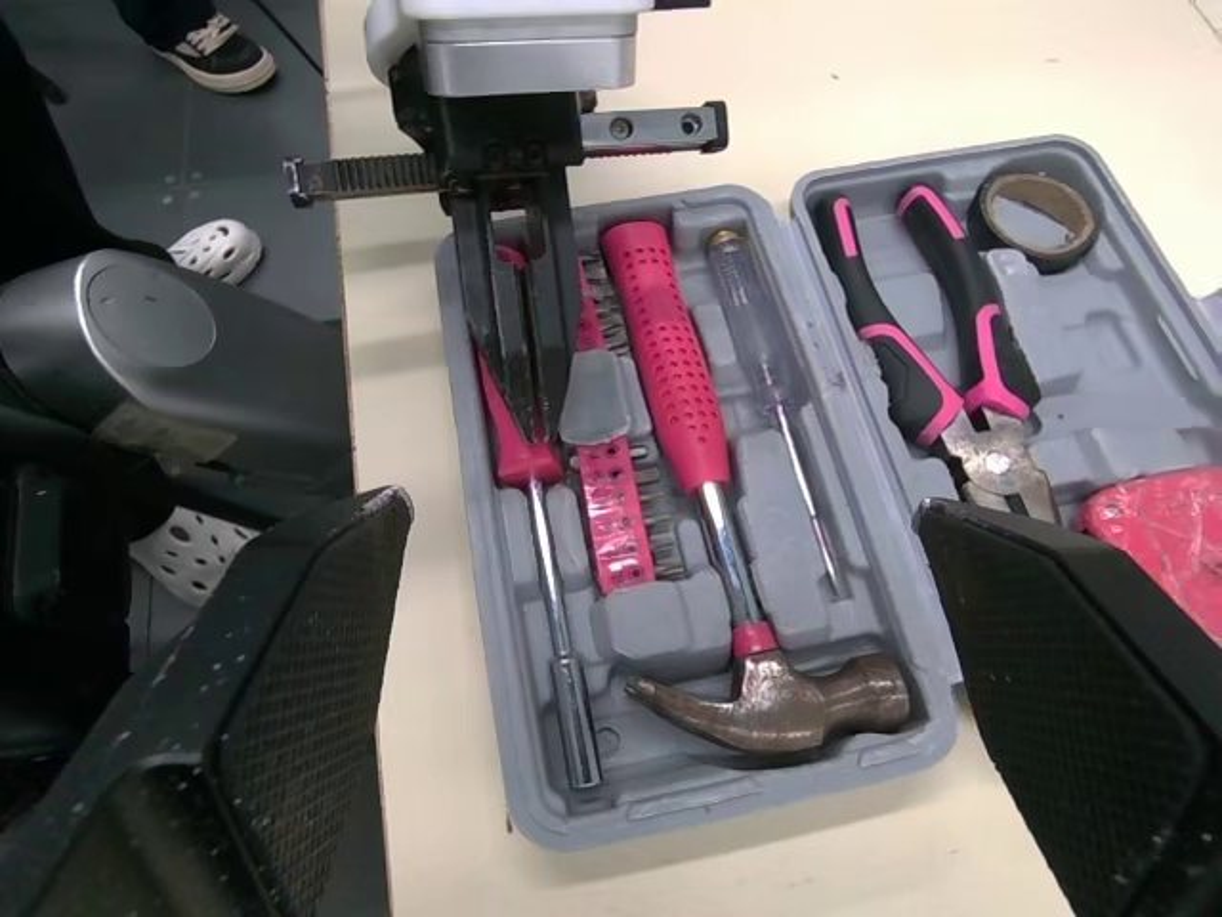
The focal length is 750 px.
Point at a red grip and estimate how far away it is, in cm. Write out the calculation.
Position in the image: (673, 363)
Endpoints: (638, 364), (700, 346)
Size in the image = √((700 − 638)² + (364 − 346)²) = 65 px
Physical size ≈ 2.2 cm
Distance = focal length × physical size / size in the image = 750 × 2.2 / 65 = 25.4 cm
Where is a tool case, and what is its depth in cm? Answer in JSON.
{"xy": [1121, 348], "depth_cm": 25.9}
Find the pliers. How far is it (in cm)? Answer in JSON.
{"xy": [974, 430], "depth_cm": 24.0}
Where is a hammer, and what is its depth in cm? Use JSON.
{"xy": [783, 711], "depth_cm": 19.7}
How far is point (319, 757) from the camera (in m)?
0.07
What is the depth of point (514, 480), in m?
0.22
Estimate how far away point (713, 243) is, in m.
0.26
